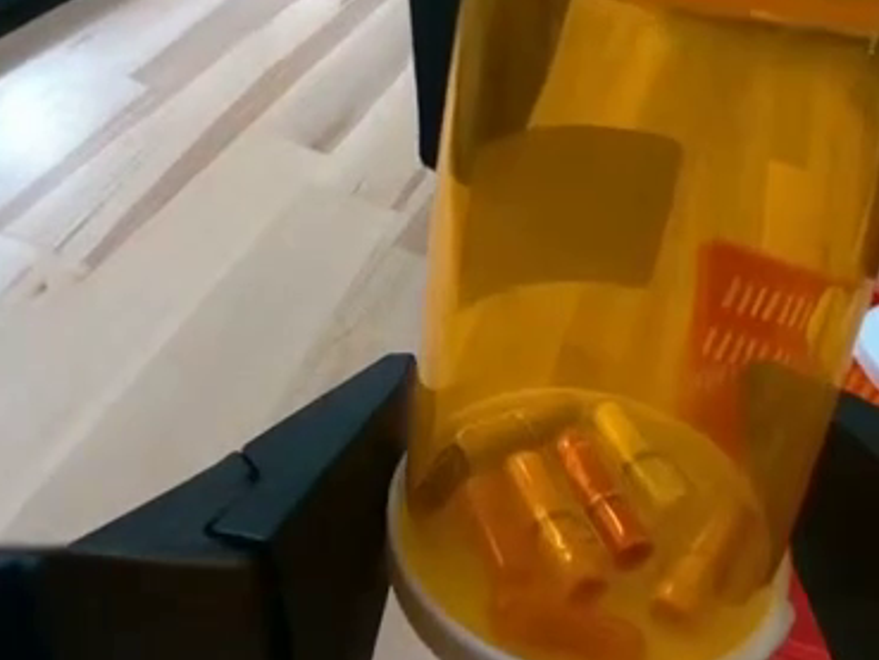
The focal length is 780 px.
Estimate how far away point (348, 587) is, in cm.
7.5
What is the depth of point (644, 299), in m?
0.07
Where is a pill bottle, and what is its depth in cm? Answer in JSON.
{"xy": [694, 84], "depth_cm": 5.8}
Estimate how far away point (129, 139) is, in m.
0.35
